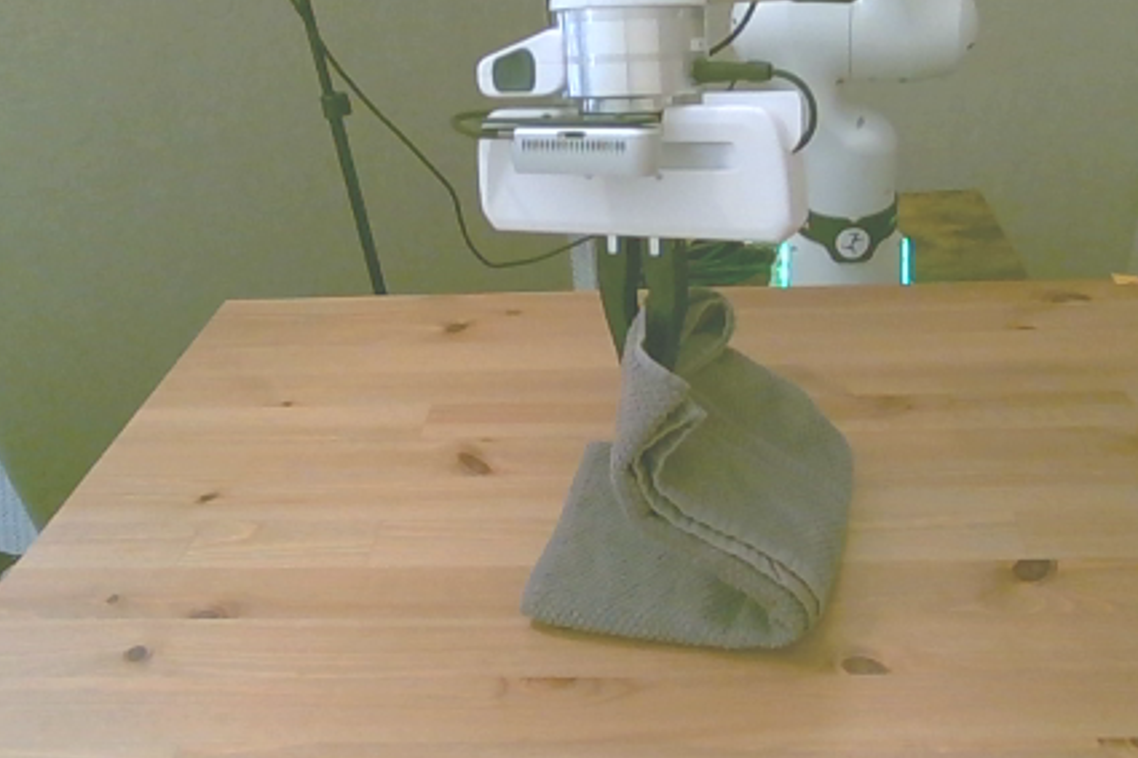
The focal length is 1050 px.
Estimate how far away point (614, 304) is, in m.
0.639
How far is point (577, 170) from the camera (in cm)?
61.5
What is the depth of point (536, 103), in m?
0.602
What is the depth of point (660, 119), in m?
0.584
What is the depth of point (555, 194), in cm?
62.5
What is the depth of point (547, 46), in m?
0.576
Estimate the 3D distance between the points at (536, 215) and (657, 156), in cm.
8.9
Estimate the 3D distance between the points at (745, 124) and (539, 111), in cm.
12.3
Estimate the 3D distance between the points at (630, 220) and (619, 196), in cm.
1.5
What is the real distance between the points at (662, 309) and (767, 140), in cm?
13.2
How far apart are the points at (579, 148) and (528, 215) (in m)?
0.055
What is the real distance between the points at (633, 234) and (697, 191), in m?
0.053
